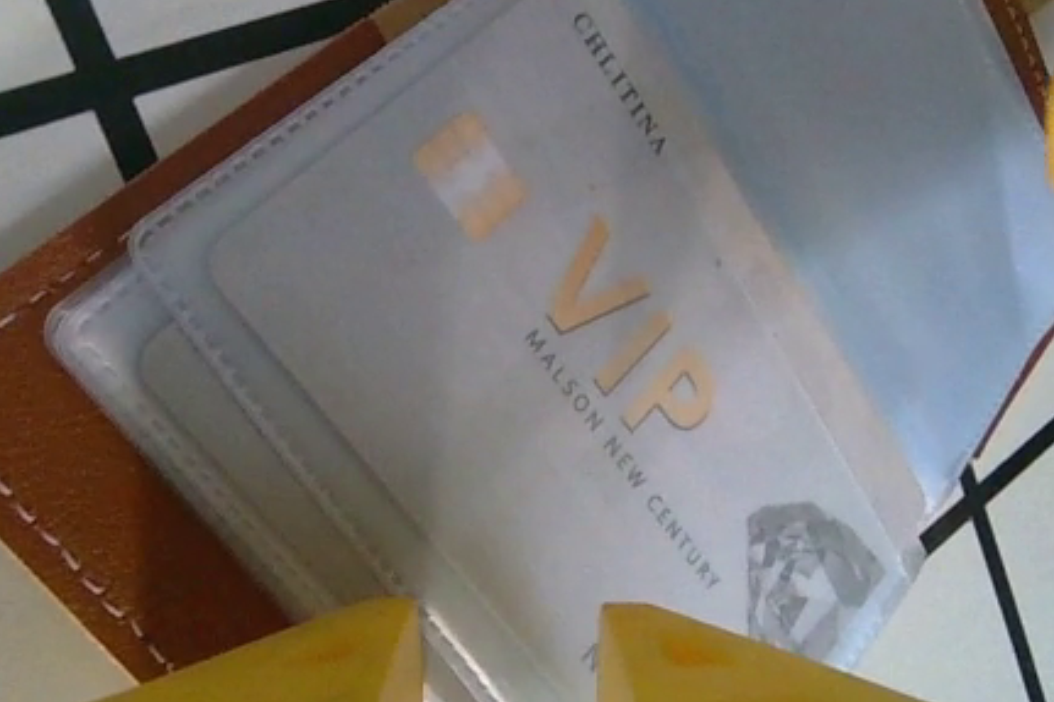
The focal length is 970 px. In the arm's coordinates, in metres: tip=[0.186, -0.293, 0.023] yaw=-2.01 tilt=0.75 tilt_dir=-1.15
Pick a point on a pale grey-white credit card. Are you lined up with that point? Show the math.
Pale grey-white credit card: at (544, 316)
Going straight down, the gripper lands at: (478, 636)
Error right in the picture: about 0.007 m
Error up in the picture: about 0.032 m
Picture right, in the arm's axes = (cos(yaw), sin(yaw)) = (cos(-2.01), sin(-2.01)) = (-0.425, -0.905)
Picture up, in the arm's axes = (-sin(yaw), cos(yaw)) = (0.905, -0.425)
Move = error right * picture right + error up * picture up = 0.007 * (-0.425, -0.905) + 0.032 * (0.905, -0.425) = (0.026, -0.020) m
New position = tip + move = (0.186, -0.293) + (0.026, -0.020) = (0.212, -0.313) m
Length of the move = sqrt(0.026^2 + (-0.020)^2) = 0.033 m
Lined up (within 0.02 m)? 0.033 >= 0.02, so no
